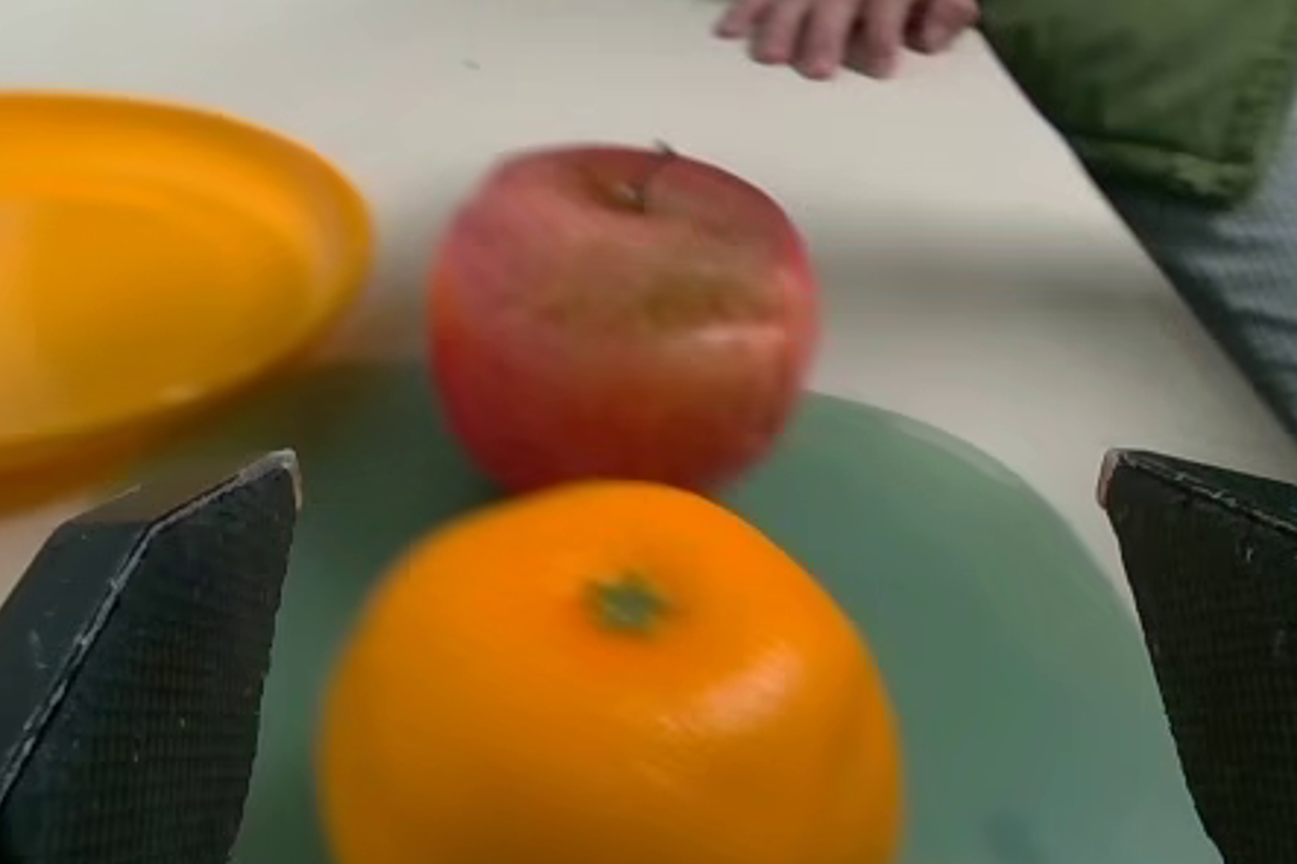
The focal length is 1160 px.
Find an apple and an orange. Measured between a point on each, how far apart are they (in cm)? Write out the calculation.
Apple: pixel (619, 291), depth ≈ 20.0 cm
Orange: pixel (613, 768), depth ≈ 12.5 cm
Offset across the image ≈ 5.8 cm
Depth offset = 20.0 − 12.5 = 7.5 cm
Straight-line distance = √(offset across the image² + depth offset²) = √(5.8² + 7.5²) = 9.5 cm
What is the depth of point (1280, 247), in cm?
64.6
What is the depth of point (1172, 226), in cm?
66.4
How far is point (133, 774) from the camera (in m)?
0.068
